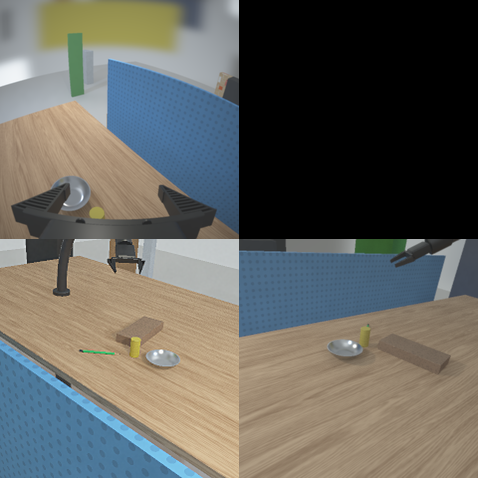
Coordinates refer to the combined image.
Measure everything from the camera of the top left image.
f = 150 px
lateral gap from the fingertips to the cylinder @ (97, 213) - left 40 mm
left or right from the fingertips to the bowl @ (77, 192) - left
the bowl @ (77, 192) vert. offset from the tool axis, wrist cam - down 154 mm
